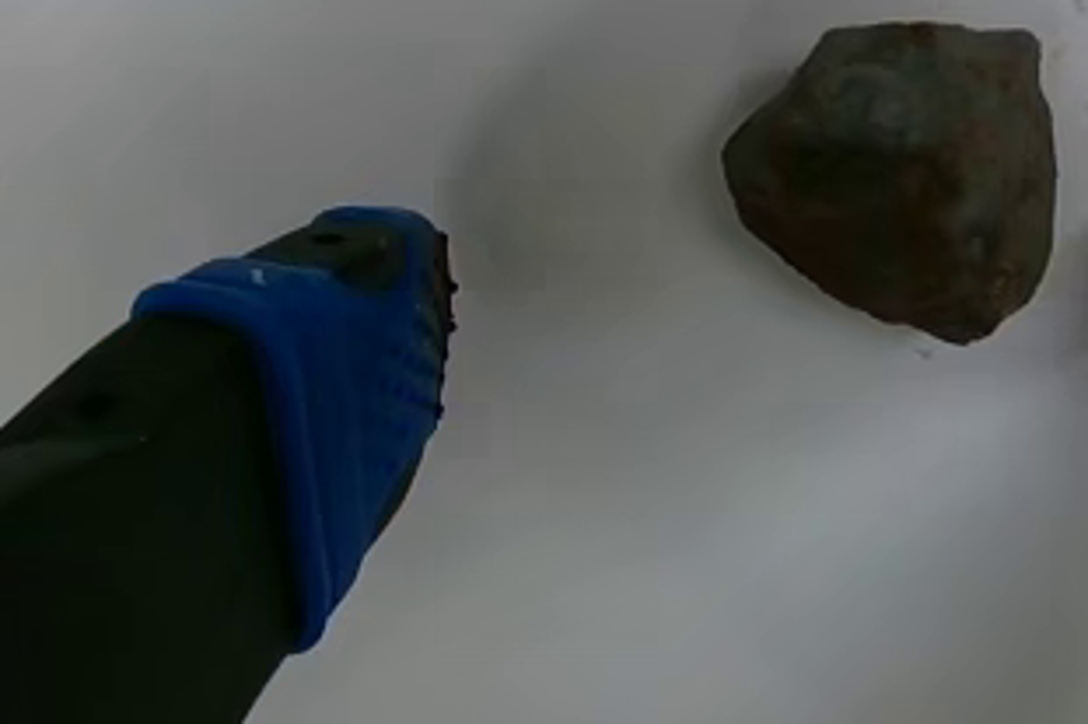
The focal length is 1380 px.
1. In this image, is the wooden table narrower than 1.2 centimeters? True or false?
I'd need a view that shows the wooden table, and this one doesn't.
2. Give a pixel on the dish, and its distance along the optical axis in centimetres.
I can't find the dish in this picture.
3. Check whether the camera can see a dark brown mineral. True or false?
True.
